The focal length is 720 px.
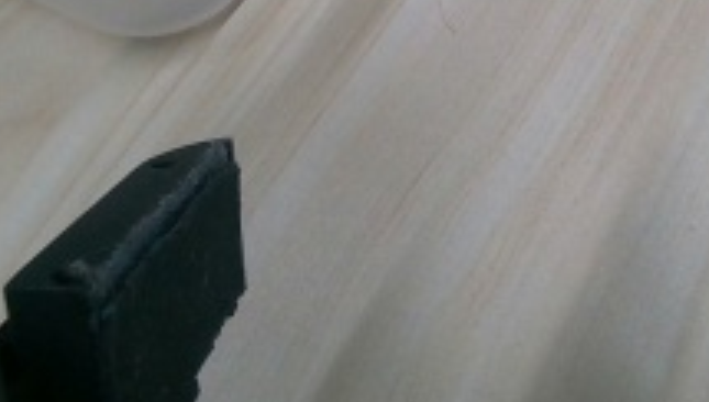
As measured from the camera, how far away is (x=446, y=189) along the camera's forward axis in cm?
14.5

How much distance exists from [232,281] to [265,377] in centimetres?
4.4

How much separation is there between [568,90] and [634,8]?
0.03 meters

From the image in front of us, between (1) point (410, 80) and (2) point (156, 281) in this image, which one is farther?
(1) point (410, 80)

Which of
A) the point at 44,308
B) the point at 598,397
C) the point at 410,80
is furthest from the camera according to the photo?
the point at 410,80

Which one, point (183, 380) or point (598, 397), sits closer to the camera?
point (183, 380)

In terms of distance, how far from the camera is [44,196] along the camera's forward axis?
0.505 feet

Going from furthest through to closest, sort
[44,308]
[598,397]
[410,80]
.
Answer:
1. [410,80]
2. [598,397]
3. [44,308]

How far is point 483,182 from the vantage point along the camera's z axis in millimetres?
145

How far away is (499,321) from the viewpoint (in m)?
0.13

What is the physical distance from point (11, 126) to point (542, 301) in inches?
4.57

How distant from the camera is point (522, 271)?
13.7cm

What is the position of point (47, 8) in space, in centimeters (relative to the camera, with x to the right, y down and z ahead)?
(-6.8, -4.3, 16.7)

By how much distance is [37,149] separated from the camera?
15.9cm

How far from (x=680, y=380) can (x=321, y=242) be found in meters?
0.07

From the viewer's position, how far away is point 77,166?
0.512ft

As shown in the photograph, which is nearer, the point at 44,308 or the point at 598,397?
the point at 44,308

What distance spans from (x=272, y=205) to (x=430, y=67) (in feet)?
0.15

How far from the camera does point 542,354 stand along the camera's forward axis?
13.0 centimetres

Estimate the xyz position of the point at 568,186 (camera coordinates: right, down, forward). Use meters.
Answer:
(0.044, -0.003, 0.142)

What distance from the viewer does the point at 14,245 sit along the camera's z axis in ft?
0.49

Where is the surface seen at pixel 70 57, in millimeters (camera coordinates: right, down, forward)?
(-62, -32, 167)
